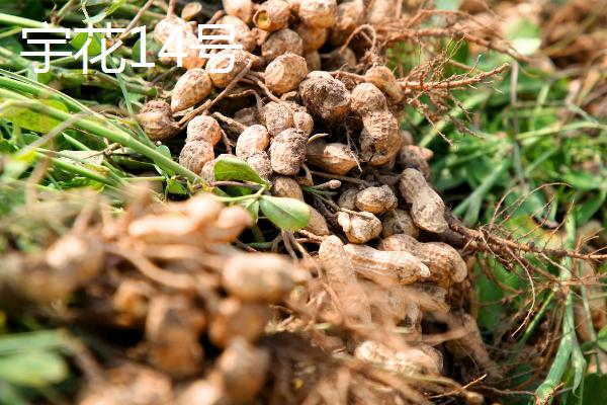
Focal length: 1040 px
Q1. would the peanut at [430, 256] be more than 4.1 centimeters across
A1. Nope

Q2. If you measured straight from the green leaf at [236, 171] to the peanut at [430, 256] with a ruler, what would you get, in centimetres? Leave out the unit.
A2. 10.0

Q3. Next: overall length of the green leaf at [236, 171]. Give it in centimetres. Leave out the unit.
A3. 2.5

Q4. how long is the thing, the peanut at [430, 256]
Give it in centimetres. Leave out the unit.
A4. 4.2

